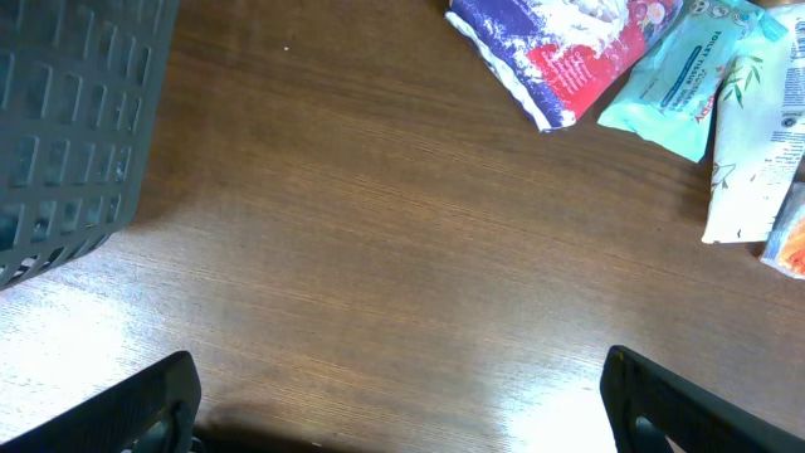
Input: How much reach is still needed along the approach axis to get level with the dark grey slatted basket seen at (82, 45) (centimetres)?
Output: Approximately 17.9 centimeters.
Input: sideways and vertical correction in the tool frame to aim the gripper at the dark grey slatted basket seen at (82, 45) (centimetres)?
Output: You'd move 18.1 centimeters left and 6.4 centimeters up.
